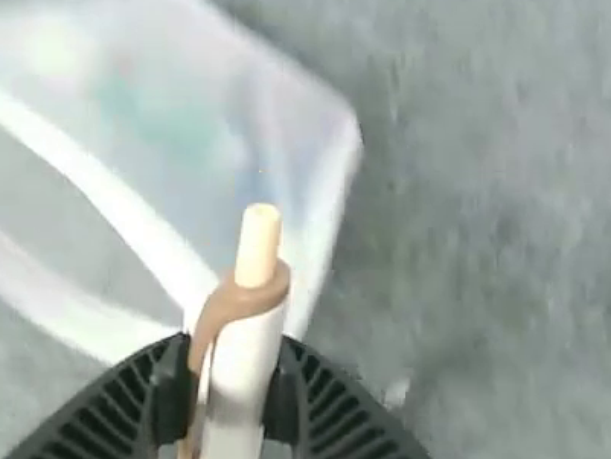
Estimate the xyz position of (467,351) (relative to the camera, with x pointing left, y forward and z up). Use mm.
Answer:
(-73, 315, -55)

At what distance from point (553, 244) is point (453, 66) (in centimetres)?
10.0

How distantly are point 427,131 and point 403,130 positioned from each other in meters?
0.012

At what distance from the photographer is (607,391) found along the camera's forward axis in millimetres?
303

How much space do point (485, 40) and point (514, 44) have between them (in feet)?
0.045

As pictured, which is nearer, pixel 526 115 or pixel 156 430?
pixel 156 430

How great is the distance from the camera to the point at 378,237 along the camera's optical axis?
0.333 meters

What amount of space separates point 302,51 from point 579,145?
14.3 cm

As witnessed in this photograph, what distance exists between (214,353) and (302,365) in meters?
0.016

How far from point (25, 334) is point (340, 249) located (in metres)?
0.170

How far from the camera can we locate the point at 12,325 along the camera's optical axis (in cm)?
35.4

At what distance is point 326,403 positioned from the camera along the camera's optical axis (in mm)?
114

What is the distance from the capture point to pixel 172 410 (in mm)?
119

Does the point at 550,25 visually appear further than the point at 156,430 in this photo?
Yes

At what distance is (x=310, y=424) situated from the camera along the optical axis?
0.350 ft

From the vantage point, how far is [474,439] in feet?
1.004

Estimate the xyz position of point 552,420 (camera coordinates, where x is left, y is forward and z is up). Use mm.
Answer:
(-107, 303, -83)

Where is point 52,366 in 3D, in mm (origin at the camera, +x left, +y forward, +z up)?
(130, 346, -70)

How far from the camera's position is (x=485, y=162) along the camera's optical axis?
333 millimetres

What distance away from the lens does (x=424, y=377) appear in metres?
0.315
